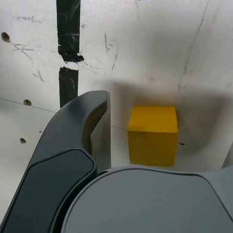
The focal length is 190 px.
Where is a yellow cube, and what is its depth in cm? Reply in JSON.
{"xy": [152, 134], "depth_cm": 15.0}
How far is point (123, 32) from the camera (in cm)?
15.1
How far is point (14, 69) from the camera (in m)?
0.196
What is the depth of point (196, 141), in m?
0.194
